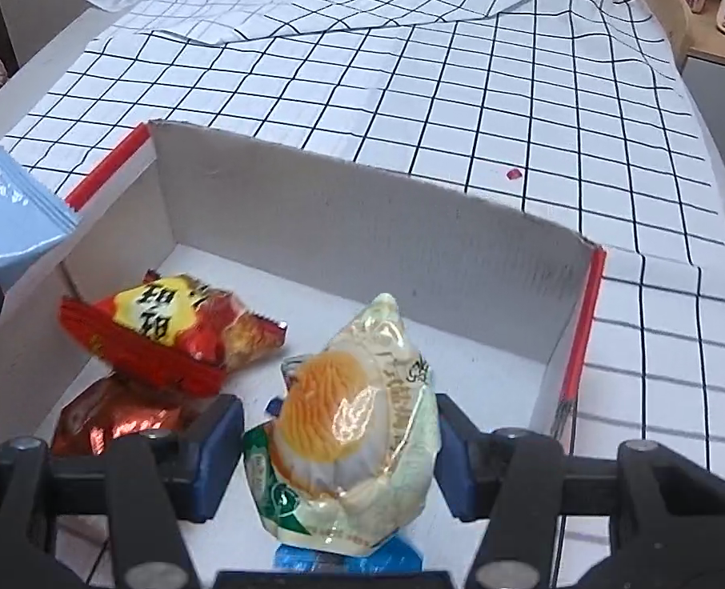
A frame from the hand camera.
Operator: Need depth of the spot at pixel (23,464) from the camera. Measure in centimetres. A rough figure will do. Tell me briefly.
Robot: 8cm, roughly.
Operator: What's the depth to the spot at pixel (521,490)? Measure in centimetres. A rough figure will do. Tell me briefly.
Robot: Somewhere near 8cm.
Operator: depth from camera for the spot at pixel (361,38)
Measure in centimetres. A rough figure will do. Tell me briefly.
Robot: Roughly 63cm from the viewpoint.
Operator: Is it the case that the spot at pixel (410,71) lies farther from the camera than the spot at pixel (203,170)? True or false?
Robot: True
Operator: If I drew a straight line from the spot at pixel (365,314) to the spot at pixel (23,464), how long would it be? Measure in centimetres. A rough figure will do. Tell me briefly.
Robot: About 9cm, straight-line.
Operator: camera to the spot at pixel (394,52) distance pls
Measure in centimetres. A rough figure will do. Tell me briefly.
Robot: Roughly 61cm from the viewpoint.
Operator: From the camera, how far is the spot at pixel (365,314)? Measure in centimetres. A rough figure will do. Answer in a sentence.
Robot: Its depth is about 15cm.
